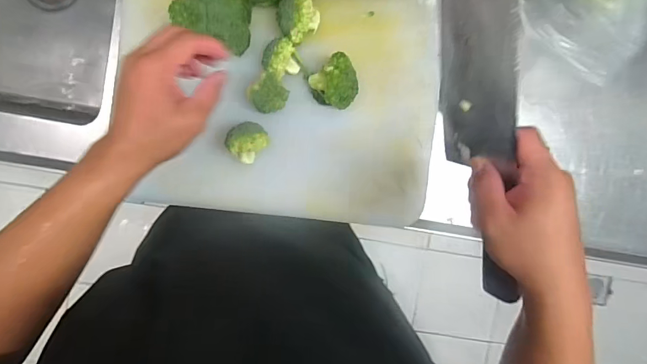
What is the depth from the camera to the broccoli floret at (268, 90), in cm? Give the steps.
Opposite edges: (247, 92), (289, 92)
Actual size across the line of sight ≈ 4.8 cm
Size in pixels = 289 - 247 = 42 px
Focal length ≈ 400 px
Depth = focal length * actual size / size in pixels = 400 * 4.8 / 42 = 45.7 cm
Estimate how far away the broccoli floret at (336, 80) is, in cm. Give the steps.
Opposite edges: (314, 98), (352, 64)
Actual size across the line of sight ≈ 6.1 cm
Size in pixels = sqrt((352 - 314)^2 + (98 - 64)^2) = 51 px
Depth = focal length * actual size / size in pixels = 400 * 6.1 / 51 = 47.8 cm
